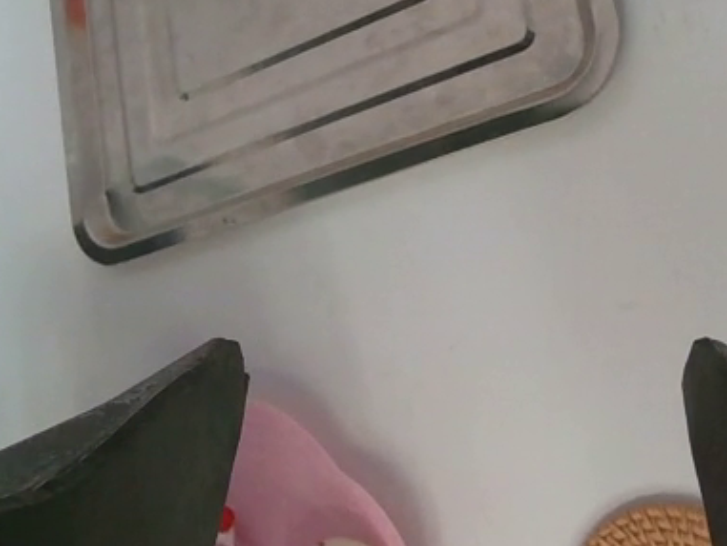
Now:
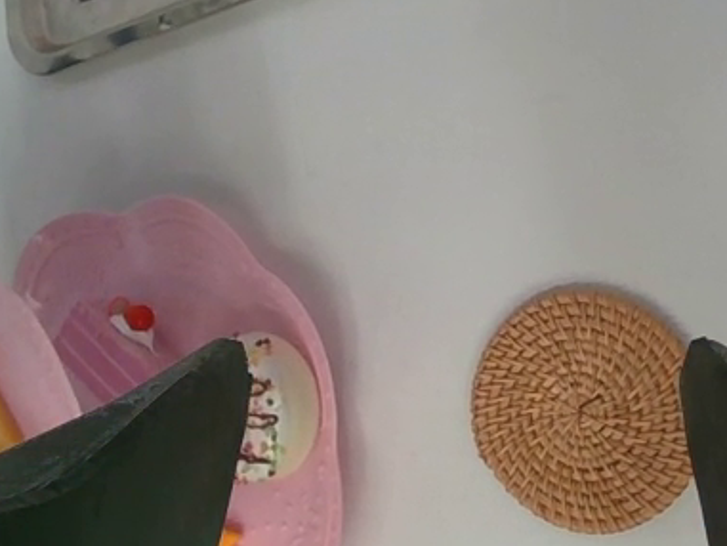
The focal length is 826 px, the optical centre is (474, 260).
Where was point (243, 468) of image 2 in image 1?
out of view
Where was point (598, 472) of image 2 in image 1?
out of view
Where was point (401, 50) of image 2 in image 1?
[470, 252]
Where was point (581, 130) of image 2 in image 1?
[659, 339]
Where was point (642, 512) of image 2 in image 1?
out of view
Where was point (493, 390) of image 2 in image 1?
out of view
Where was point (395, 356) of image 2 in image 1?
out of view
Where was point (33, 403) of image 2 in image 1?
out of view
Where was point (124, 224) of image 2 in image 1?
hidden
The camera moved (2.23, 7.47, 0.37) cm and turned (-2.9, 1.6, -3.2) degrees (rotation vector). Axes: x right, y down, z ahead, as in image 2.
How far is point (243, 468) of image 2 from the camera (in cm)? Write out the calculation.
Match in image 1: out of view, so can't triangulate
Depth: about 36.7 cm
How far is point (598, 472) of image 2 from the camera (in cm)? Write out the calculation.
Match in image 1: out of view, so can't triangulate
Depth: about 33.3 cm
